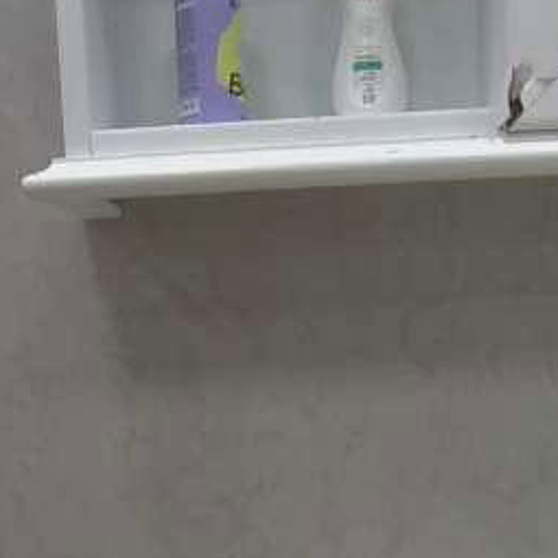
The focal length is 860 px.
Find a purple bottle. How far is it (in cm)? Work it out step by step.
Pixel: (204, 3)
Endpoints: (178, 32), (240, 29)
Size in the image = √((240 - 178)² + (32 - 29)²) = 62 px
Actual size ≈ 4.0 cm
Distance from the camera = focal length · actual size / size in the image = 860 · 4.0 / 62 = 55.5 cm
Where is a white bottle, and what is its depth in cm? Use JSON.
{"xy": [370, 77], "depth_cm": 56.3}
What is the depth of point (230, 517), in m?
0.667
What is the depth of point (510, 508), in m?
0.645
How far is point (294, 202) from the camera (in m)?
0.626
